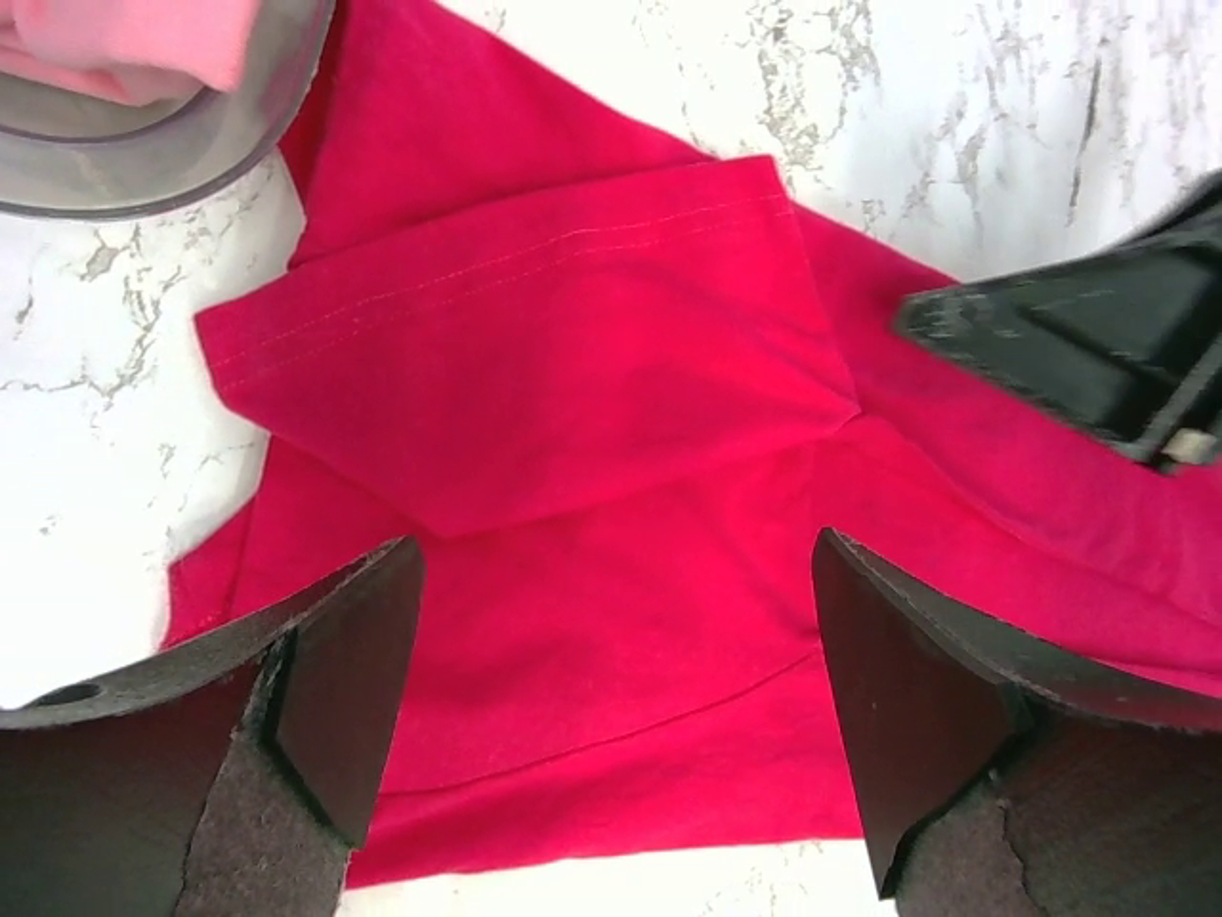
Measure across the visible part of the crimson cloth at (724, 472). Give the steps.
Real size ≈ 25.6 cm
Edge pixels: (540, 860), (842, 227)
Size in the image = √((842 - 540)² + (860 - 227)²) = 701 px
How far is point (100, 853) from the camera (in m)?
0.06
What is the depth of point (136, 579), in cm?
20.0
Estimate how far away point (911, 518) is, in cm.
31.8
